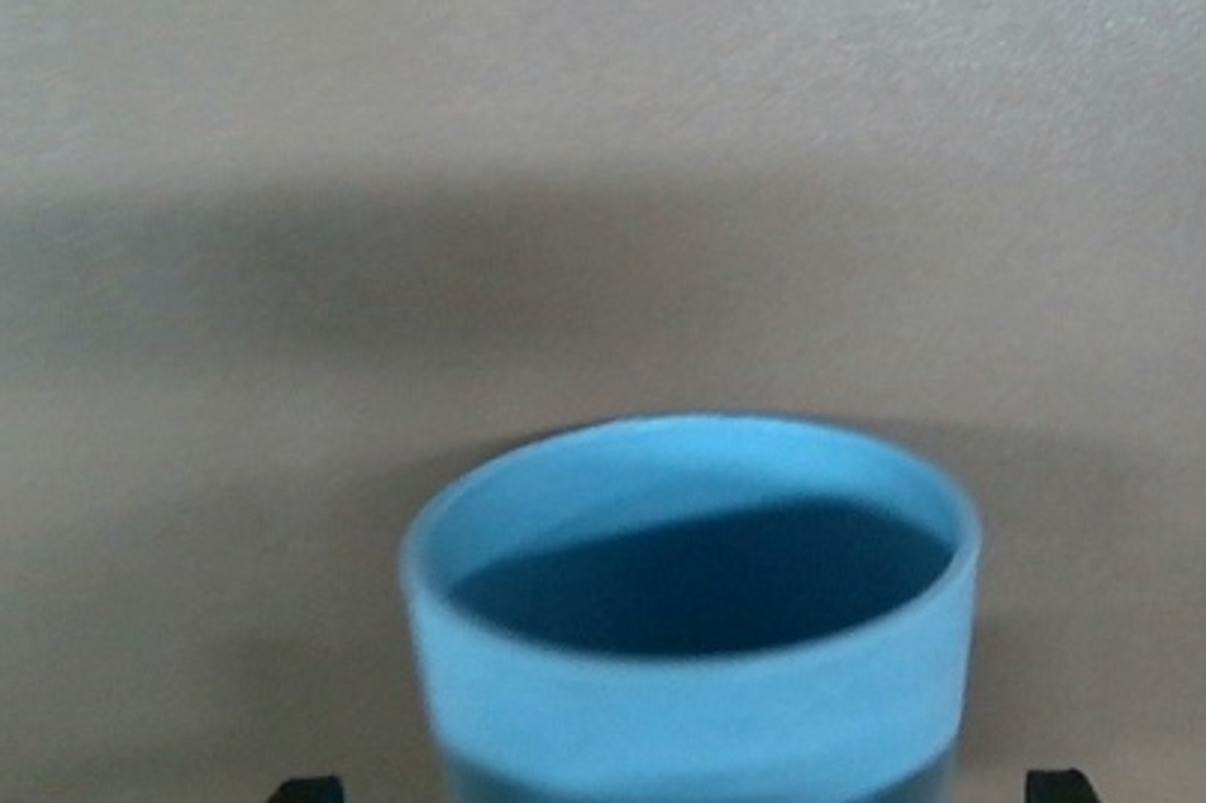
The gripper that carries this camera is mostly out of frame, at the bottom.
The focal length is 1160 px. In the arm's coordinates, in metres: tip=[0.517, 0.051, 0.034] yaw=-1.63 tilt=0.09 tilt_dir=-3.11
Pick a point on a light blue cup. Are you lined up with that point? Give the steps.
Light blue cup: pixel (694, 622)
Where the gripper would land: (689, 801)
Error right in the image: about -0.002 m
Error up in the image: about 0.009 m
Image right, in the arm's axes = (cos(yaw), sin(yaw)) = (cos(-1.63), sin(-1.63)) = (-0.059, -0.998)
Image up, in the arm's axes = (-sin(yaw), cos(yaw)) = (0.998, -0.059)
Move = error right * image right + error up * image up = -0.002 * (-0.059, -0.998) + 0.009 * (0.998, -0.059) = (0.009, 0.001) m
New position = tip + move = (0.517, 0.051) + (0.009, 0.001) = (0.526, 0.052) m
Length of the move = sqrt(0.009^2 + 0.001^2) = 0.009 m
Lined up (within 0.02 m)? 0.009 < 0.02, so yes
